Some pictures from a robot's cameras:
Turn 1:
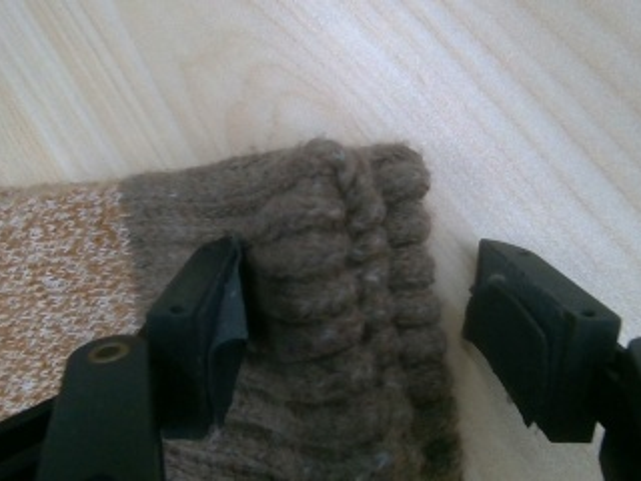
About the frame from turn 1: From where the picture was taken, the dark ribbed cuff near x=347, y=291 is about 8.5 cm away.
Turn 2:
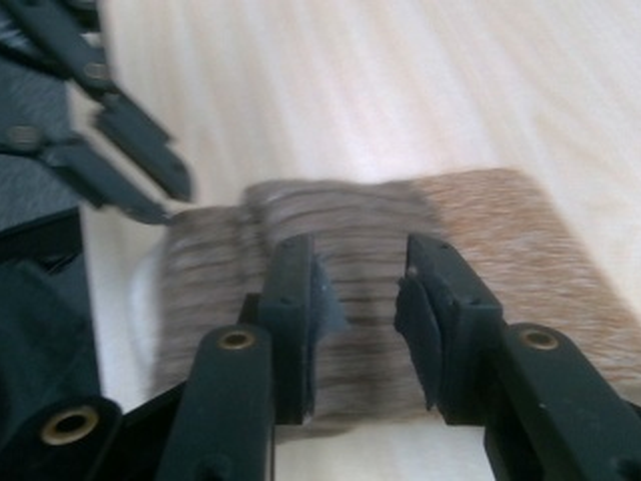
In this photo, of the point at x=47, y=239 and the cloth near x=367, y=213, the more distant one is the point at x=47, y=239.
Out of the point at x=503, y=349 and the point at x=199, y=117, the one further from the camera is the point at x=199, y=117.
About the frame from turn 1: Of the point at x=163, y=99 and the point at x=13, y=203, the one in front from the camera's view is the point at x=13, y=203.
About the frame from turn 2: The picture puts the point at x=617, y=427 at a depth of 5.2 cm.
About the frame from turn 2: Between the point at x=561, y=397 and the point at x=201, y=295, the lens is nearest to the point at x=561, y=397.
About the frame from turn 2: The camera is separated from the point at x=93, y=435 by 5.5 cm.
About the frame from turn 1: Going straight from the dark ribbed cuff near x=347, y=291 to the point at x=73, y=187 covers 6.9 cm.
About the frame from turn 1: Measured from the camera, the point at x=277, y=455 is 9.0 cm away.
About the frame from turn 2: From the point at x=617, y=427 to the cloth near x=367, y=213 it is 15.3 cm.
